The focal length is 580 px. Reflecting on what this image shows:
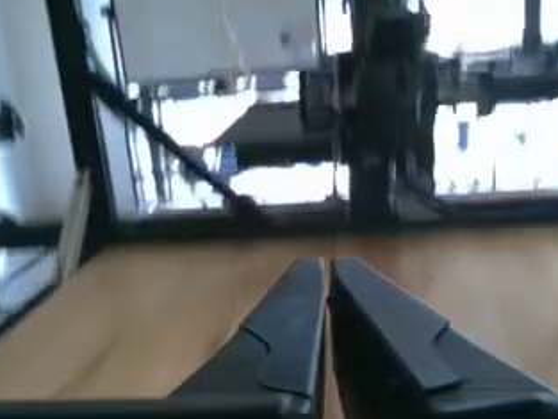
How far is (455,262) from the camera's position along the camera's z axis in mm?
623

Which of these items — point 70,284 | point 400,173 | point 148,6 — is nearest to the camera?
point 70,284

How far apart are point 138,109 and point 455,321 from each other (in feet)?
1.536

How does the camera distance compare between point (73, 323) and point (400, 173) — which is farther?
point (400, 173)

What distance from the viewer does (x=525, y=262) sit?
0.605 metres

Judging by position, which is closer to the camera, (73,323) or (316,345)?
(316,345)

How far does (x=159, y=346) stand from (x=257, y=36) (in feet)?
8.720

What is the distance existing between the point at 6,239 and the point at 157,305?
350 millimetres

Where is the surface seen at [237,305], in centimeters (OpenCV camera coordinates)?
(-4.1, 9.4, 57.9)

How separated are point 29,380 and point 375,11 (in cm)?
44.9

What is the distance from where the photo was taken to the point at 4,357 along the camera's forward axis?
52.7cm

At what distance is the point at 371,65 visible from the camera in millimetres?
535

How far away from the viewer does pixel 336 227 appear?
74.9 centimetres

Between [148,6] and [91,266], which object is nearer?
[91,266]

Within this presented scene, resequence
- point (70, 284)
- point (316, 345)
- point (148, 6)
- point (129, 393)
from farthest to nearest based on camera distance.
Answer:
point (148, 6), point (70, 284), point (129, 393), point (316, 345)

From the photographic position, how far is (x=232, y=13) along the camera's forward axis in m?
2.951

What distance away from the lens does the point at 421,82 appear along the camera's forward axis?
1.713 feet

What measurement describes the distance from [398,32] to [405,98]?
0.080 meters

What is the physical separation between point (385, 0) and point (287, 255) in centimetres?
30.8

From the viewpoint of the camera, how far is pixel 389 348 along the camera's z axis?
0.069 m

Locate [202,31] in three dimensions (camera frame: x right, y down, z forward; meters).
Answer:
(-0.407, -0.949, 3.026)

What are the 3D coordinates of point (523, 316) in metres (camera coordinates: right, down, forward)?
(0.211, 0.092, 0.505)

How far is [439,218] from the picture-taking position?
0.716m
